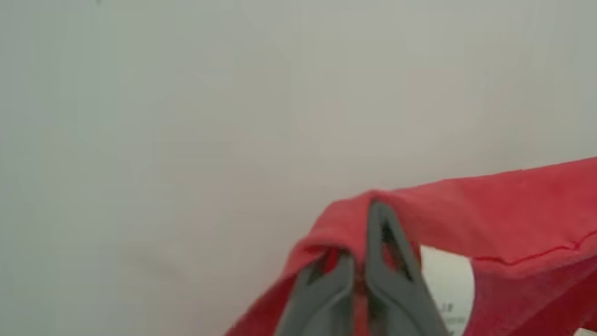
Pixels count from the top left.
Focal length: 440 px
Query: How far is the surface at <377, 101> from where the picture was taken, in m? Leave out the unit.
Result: 0.310
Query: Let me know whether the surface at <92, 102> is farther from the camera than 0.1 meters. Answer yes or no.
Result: yes
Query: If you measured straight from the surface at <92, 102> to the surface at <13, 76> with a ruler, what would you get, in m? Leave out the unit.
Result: 0.035
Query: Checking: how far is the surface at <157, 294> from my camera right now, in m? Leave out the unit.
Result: 0.293
